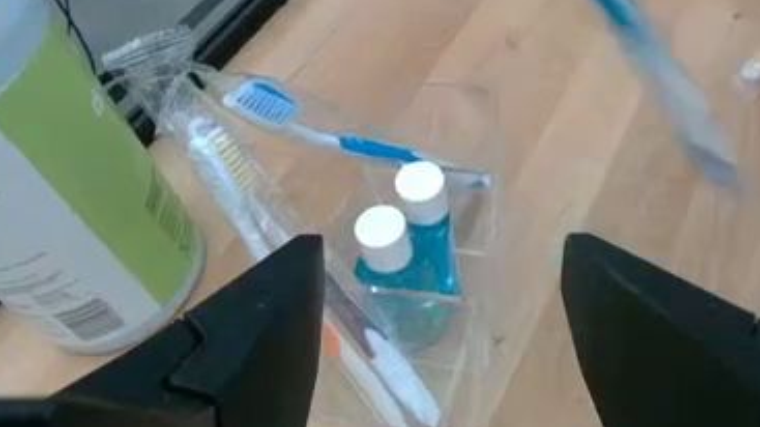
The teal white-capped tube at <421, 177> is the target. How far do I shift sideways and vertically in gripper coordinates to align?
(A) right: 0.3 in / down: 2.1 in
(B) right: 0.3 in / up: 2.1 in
A
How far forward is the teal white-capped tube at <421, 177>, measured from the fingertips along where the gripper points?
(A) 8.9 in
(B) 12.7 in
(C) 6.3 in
C
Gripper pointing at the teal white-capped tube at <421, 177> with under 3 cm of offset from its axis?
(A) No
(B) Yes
A
